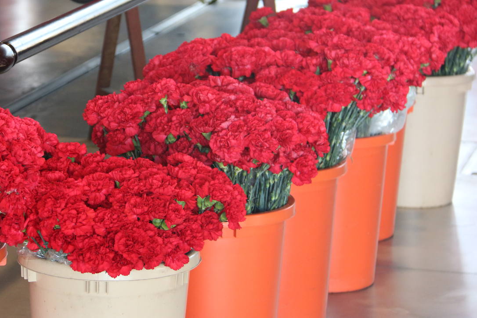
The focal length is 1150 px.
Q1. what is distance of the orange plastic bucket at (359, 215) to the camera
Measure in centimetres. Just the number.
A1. 252.3

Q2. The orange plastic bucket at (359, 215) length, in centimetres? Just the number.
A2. 34.3

